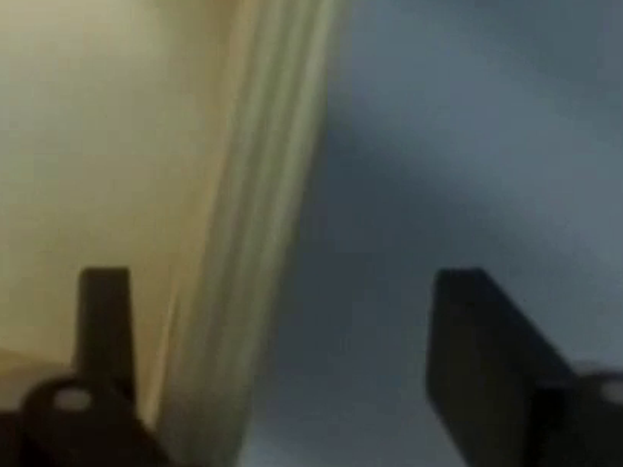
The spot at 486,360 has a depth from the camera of 6.2 in.
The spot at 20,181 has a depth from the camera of 9.7 in.
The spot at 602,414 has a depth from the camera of 5.1 in.
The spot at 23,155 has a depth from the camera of 9.6 in.
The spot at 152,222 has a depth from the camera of 9.7 in.
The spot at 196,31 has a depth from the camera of 9.4 in.
